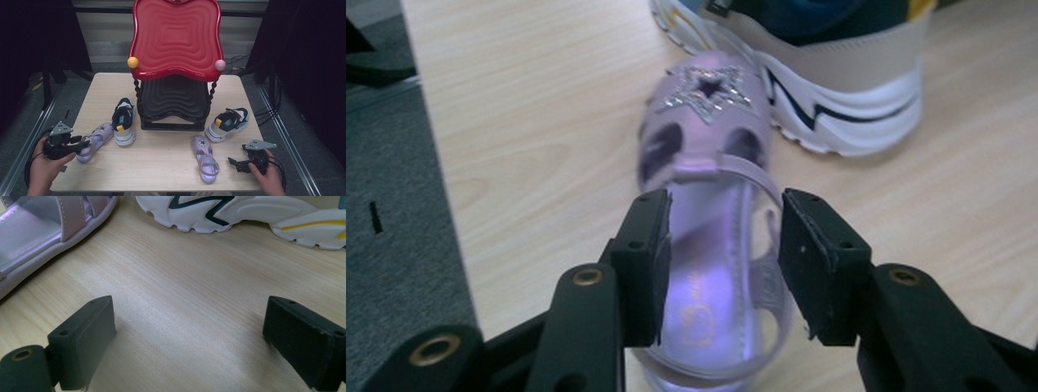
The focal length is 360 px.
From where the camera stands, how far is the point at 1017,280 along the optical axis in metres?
0.178

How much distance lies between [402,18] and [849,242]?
5.259 feet

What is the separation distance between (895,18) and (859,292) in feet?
0.407

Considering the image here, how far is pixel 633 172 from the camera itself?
0.204 metres

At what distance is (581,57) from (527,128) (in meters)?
0.062

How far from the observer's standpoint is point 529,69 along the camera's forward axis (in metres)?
0.236

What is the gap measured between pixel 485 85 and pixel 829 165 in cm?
22.4

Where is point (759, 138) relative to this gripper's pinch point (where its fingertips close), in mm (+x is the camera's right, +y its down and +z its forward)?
(23, -36, 60)

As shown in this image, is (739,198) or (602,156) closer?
(739,198)

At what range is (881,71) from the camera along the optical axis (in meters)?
0.163

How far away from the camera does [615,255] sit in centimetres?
7.4

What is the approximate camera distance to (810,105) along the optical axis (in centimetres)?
18.6

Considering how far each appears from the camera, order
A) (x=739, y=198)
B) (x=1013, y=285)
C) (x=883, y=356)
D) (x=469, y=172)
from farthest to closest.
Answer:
1. (x=469, y=172)
2. (x=1013, y=285)
3. (x=739, y=198)
4. (x=883, y=356)

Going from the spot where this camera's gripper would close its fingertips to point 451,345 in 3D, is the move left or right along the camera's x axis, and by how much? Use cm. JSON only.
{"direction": "left", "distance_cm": 4.7}

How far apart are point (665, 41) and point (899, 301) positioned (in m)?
0.228

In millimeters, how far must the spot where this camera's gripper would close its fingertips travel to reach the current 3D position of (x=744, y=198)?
42

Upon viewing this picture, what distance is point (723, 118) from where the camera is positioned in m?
0.168

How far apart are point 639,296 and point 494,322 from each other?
135mm

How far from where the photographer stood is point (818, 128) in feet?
0.623

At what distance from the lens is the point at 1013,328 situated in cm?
16.9

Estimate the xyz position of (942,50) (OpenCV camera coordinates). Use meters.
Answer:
(0.171, -0.100, 0.240)

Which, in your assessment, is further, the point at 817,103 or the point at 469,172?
the point at 469,172

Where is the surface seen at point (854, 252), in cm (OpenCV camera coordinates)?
(3.3, 1.1, 7.3)

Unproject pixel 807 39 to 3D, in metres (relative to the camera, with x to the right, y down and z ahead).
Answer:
(0.053, -0.072, 0.163)

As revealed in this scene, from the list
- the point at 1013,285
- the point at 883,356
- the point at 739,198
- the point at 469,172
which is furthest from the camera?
the point at 469,172

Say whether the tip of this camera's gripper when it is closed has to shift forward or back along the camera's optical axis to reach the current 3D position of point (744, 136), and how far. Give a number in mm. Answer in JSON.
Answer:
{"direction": "forward", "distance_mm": 55}

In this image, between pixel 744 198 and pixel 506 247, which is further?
pixel 506 247
